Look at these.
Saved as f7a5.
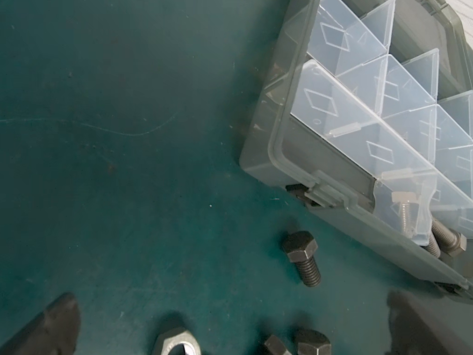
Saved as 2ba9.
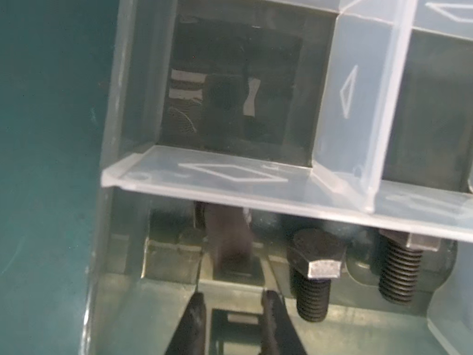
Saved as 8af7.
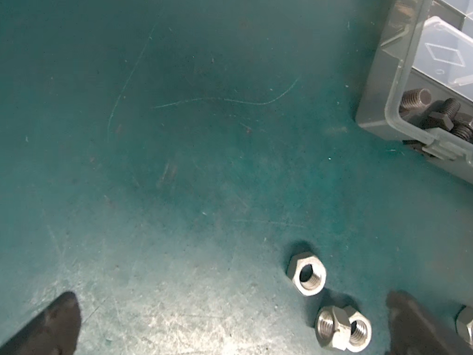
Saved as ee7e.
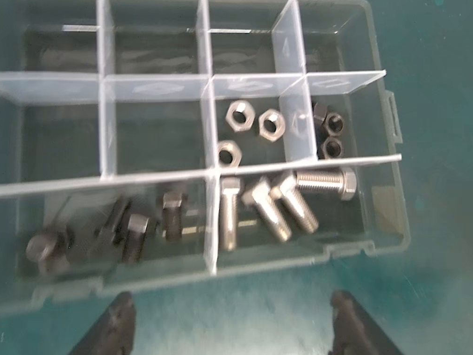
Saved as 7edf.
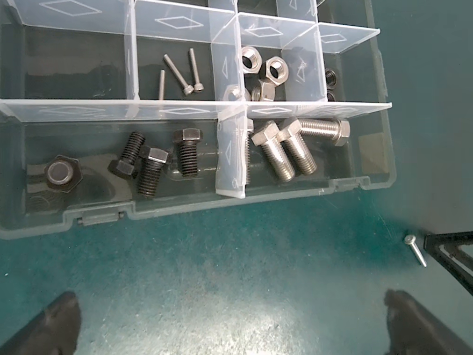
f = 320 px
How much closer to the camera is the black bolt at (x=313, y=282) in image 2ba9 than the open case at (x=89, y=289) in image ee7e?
0.068 m

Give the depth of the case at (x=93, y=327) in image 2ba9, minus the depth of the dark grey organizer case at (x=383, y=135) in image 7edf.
-0.189 m

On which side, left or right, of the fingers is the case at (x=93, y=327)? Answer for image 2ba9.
Left

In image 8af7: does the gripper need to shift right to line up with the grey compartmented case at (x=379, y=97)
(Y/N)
Y

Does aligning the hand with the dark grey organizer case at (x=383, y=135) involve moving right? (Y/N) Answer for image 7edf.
Y

